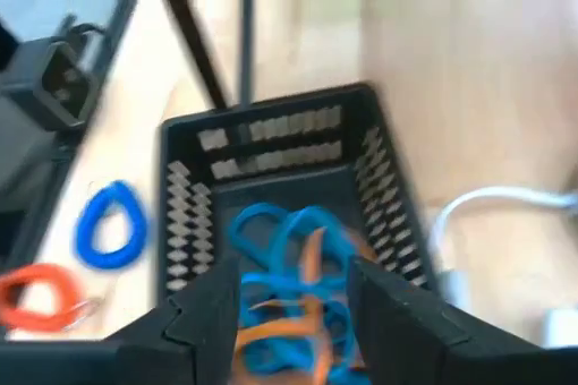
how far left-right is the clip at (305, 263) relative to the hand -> Right 0.3 inches
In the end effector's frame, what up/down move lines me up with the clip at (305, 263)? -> Down 1.3 inches
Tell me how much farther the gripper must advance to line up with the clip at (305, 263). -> 2.4 inches
